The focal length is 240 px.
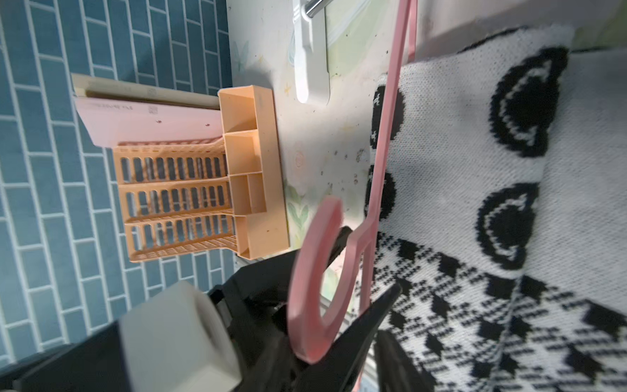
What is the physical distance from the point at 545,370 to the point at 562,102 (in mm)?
200

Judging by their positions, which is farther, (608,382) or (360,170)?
(360,170)

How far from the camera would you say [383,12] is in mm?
301

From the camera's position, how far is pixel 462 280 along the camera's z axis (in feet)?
0.65

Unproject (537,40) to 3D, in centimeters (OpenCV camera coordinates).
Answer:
(14.3, -9.2, 14.8)

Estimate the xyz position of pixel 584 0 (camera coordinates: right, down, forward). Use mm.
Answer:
(199, -134, 170)

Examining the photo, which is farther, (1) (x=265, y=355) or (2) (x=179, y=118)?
(2) (x=179, y=118)

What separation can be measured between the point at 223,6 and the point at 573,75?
85.6cm

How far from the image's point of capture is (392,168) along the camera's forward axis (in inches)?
9.46

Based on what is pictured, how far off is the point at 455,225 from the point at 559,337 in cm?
11.1

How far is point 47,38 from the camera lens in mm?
543

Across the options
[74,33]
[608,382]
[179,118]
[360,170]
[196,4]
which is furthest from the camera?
[196,4]

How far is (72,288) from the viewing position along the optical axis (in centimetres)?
58.7

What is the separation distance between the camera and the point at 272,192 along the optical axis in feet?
1.68

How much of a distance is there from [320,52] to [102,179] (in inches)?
23.33

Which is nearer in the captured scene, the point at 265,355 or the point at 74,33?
the point at 265,355

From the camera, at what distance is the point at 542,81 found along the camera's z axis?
0.493 feet

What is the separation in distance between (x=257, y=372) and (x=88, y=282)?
761 millimetres

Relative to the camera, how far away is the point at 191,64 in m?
0.71

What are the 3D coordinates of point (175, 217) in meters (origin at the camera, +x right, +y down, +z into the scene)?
(-0.362, 0.055, 0.649)

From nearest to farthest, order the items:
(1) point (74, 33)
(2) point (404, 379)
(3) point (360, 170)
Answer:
(2) point (404, 379)
(3) point (360, 170)
(1) point (74, 33)

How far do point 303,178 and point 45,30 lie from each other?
61.4 cm

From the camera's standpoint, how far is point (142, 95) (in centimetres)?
45.0
